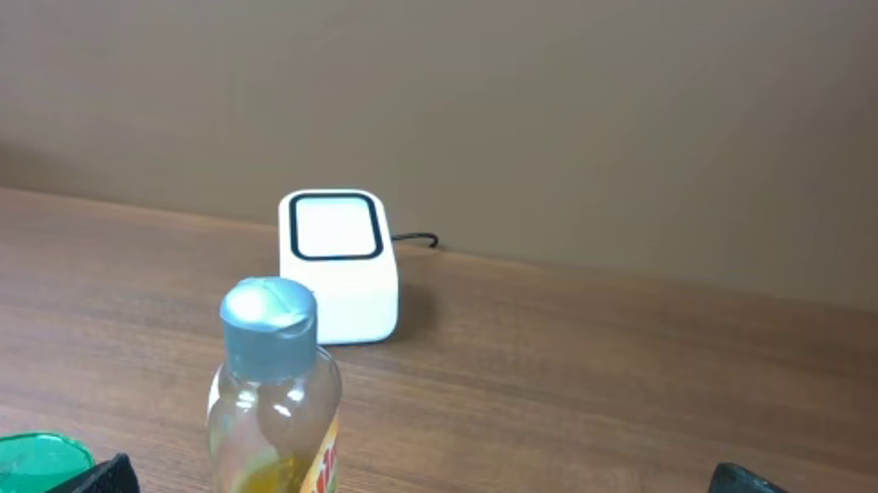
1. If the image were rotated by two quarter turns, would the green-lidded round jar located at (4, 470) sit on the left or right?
right
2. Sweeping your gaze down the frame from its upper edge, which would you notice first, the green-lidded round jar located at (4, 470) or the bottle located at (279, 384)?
the bottle
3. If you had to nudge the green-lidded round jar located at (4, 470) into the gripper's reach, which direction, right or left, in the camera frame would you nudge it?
right
